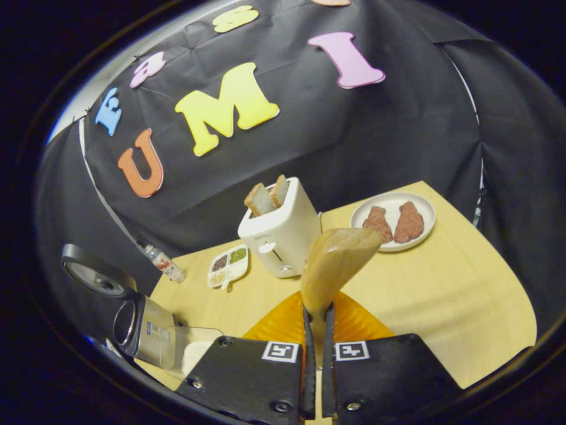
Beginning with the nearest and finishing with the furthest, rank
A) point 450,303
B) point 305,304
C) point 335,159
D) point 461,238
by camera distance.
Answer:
point 305,304 → point 450,303 → point 461,238 → point 335,159

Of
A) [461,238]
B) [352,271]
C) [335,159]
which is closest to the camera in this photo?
[352,271]

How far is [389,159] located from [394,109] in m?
0.202

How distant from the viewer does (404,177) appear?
563 mm

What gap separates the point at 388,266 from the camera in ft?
0.977

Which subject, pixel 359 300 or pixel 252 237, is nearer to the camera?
pixel 359 300

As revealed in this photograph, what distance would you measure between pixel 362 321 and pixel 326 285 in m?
0.036

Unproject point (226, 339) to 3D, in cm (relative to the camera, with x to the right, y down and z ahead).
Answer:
(-3.0, 6.6, 6.7)

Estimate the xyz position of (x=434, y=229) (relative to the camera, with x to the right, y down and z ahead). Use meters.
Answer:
(0.310, 0.041, 0.298)

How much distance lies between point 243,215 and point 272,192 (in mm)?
377

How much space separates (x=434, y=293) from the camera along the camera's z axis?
0.653ft

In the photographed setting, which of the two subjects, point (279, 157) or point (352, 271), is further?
point (279, 157)

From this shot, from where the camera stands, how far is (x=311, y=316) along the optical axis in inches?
3.98

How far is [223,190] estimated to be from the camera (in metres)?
0.700

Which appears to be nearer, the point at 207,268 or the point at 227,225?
the point at 207,268

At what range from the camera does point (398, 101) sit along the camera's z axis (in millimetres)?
426

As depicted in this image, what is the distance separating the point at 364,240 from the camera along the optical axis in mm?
76

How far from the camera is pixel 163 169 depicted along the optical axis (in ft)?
2.236

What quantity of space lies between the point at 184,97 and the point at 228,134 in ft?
0.982

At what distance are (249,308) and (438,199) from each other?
548mm

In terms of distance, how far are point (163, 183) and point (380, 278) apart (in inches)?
34.25

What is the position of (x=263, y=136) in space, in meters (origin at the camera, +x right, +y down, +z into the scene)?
(-0.072, -0.285, 0.586)

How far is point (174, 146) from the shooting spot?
0.638 m
